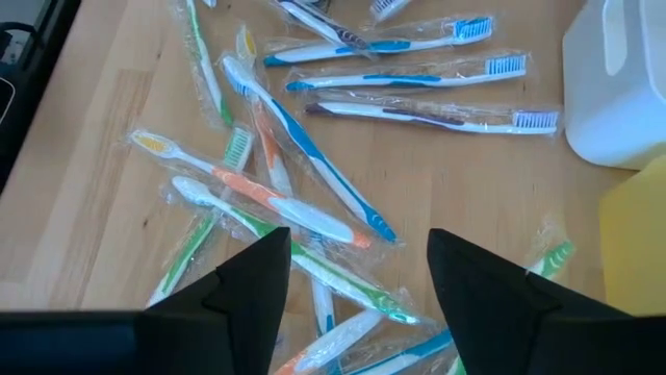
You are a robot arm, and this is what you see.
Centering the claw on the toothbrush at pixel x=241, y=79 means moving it three inches left and two inches up.
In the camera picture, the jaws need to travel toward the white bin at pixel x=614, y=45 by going up.
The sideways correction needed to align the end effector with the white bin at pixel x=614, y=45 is six inches right.
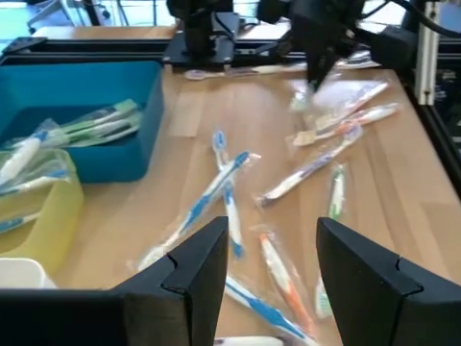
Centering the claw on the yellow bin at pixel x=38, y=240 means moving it eight inches left and four inches down.
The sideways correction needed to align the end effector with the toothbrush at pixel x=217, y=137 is two inches left.
